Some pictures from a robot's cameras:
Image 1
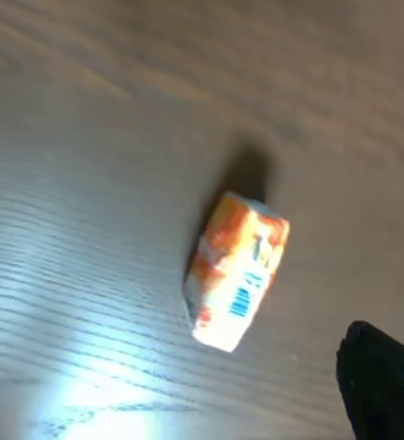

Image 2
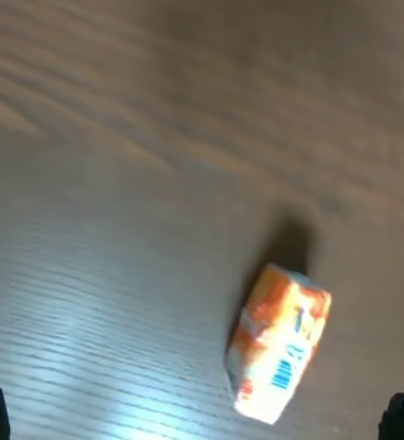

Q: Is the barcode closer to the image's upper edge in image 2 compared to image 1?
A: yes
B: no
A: B
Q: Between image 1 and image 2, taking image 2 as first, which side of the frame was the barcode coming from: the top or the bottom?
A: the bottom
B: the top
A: A
